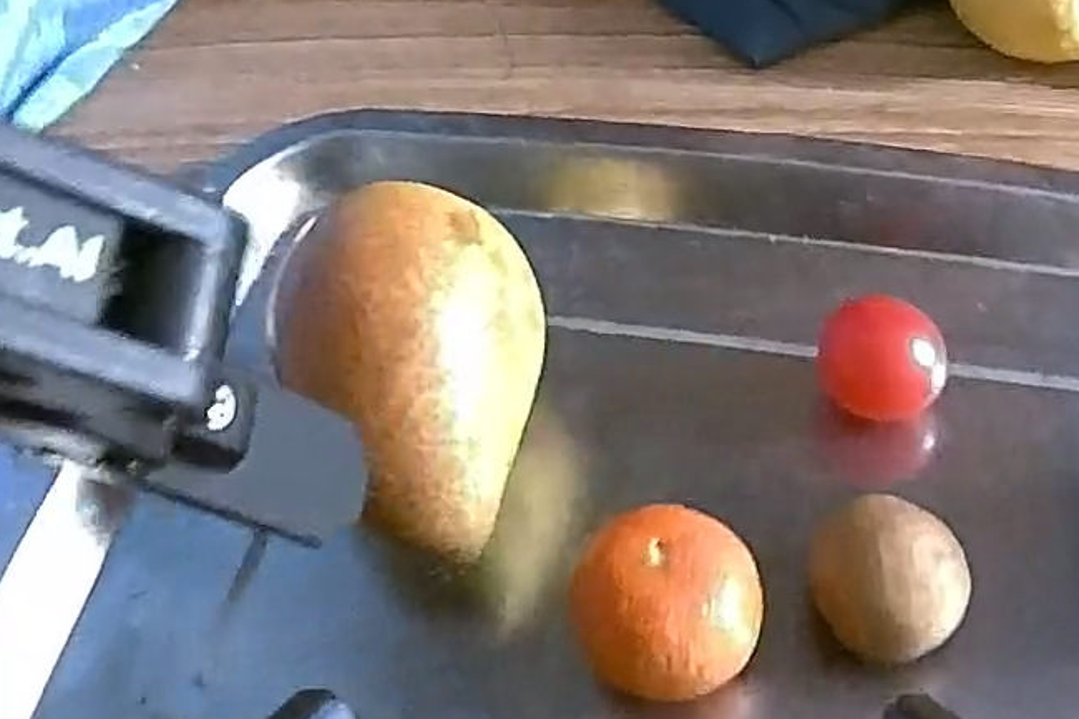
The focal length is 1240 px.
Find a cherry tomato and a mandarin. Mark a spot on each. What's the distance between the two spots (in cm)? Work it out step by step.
Cherry tomato: at (880, 357), depth ≈ 24.0 cm
Mandarin: at (664, 601), depth ≈ 20.1 cm
Difference in the image plane ≈ 6.1 cm
Depth difference = 24.0 − 20.1 = 3.9 cm
Distance = √(difference in the image plane² + depth difference²) = √(6.1² + 3.9²) = 7.2 cm
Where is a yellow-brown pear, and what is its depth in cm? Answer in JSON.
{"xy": [420, 357], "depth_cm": 21.8}
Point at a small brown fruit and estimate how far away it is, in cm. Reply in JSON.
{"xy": [885, 577], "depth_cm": 20.4}
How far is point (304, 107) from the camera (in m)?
0.342
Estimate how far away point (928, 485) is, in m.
0.240
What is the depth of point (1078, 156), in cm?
30.0
